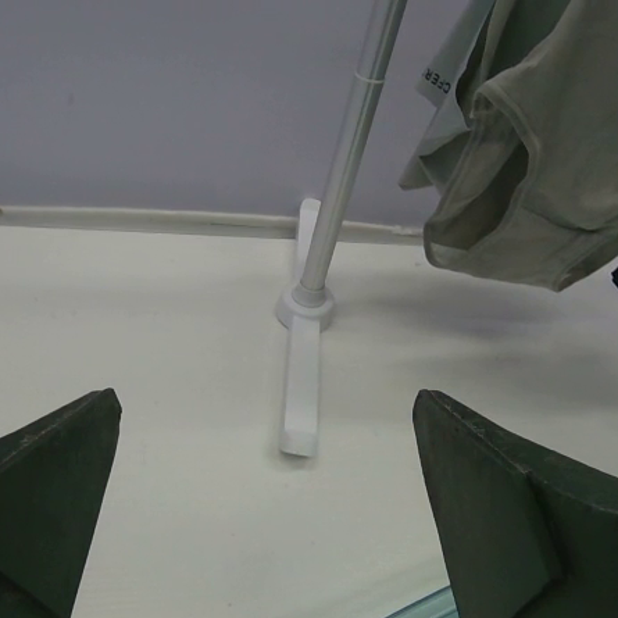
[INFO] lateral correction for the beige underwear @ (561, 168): right
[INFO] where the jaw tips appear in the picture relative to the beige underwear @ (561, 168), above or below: below
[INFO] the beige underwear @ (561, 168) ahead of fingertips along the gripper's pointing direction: 0.232 m
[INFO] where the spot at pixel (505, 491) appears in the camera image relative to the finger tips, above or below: below
